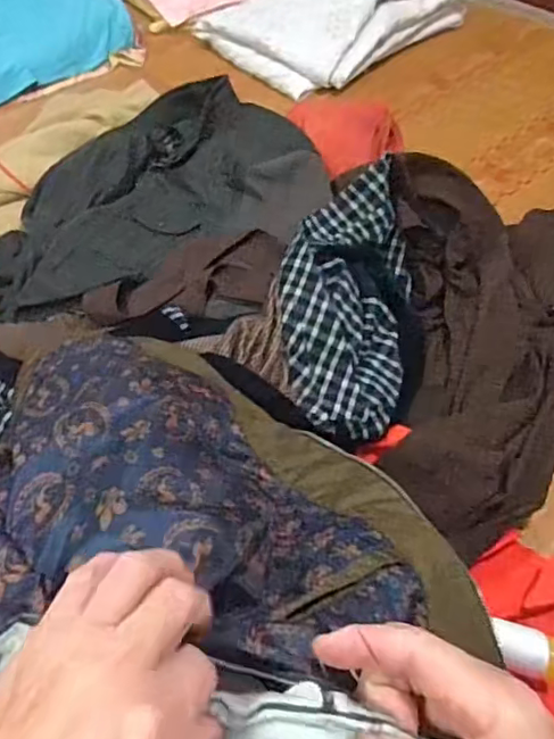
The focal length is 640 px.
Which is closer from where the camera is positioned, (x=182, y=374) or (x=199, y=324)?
(x=182, y=374)

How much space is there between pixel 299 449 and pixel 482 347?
0.37m

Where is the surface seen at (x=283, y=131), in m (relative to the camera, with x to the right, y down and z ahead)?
(0.010, -0.350, 0.914)

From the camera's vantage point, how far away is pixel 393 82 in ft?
4.34

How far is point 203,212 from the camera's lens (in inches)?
34.43

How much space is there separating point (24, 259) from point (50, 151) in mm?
267

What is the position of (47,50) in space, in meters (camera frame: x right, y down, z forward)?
(-0.489, -0.679, 1.288)

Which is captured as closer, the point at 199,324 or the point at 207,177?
the point at 199,324

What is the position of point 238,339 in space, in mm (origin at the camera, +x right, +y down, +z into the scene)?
(-41, -32, 664)

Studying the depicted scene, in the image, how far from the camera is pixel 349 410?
0.70 meters

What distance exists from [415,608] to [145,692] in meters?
0.18

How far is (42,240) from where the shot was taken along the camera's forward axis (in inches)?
34.22

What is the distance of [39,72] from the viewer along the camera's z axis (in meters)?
1.28

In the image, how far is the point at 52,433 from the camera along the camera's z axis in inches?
17.50

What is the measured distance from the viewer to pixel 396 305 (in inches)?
32.84

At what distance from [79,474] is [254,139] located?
0.64 metres

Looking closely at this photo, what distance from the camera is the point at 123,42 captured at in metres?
1.35

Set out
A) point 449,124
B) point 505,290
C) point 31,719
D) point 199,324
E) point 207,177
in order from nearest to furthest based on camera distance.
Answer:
point 31,719 → point 199,324 → point 505,290 → point 207,177 → point 449,124

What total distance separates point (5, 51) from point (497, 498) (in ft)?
4.14

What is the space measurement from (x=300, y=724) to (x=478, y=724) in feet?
0.23

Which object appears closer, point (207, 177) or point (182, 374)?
point (182, 374)

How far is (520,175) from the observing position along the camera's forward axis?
1.13 m

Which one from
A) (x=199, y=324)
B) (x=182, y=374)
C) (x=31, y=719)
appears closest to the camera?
(x=31, y=719)
